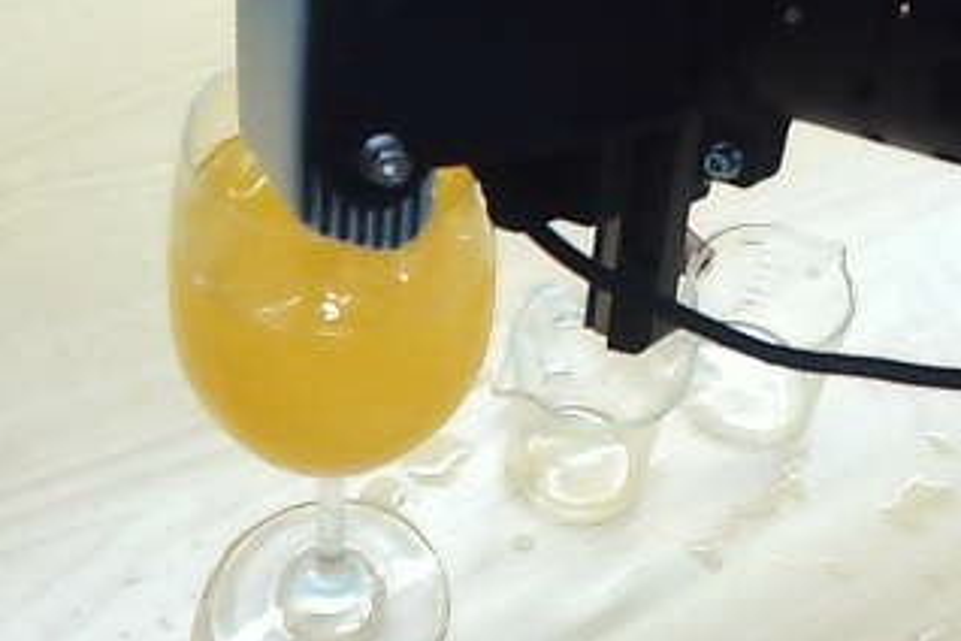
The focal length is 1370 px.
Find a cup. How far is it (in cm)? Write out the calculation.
Location: (593, 403)
Edge pixels: (498, 376), (655, 441)
Apparent size = √((655 - 498)² + (441 - 376)²) = 170 px
True size ≈ 6.2 cm
Distance from the camera = focal length × true size / apparent size = 1370 × 6.2 / 170 = 50.0 cm
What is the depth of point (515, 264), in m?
0.546
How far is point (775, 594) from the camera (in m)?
0.457
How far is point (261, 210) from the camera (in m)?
0.295
